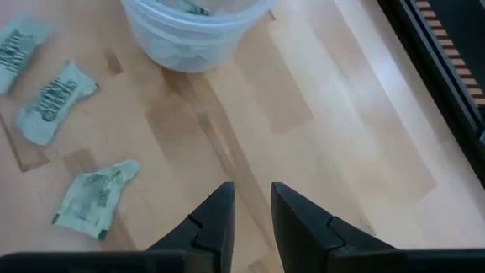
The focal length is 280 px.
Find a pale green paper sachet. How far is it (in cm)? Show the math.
Position in the image: (41, 116)
Edge pixels: (24, 136), (82, 73)
Size in the image = sqrt((82 - 24)^2 + (136 - 73)^2) = 86 px
Physical size ≈ 5.7 cm
Depth = focal length * physical size / size in the image = 280 * 5.7 / 86 = 18.6 cm
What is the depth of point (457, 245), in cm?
25.1
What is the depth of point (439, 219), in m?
0.252
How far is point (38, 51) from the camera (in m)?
0.196
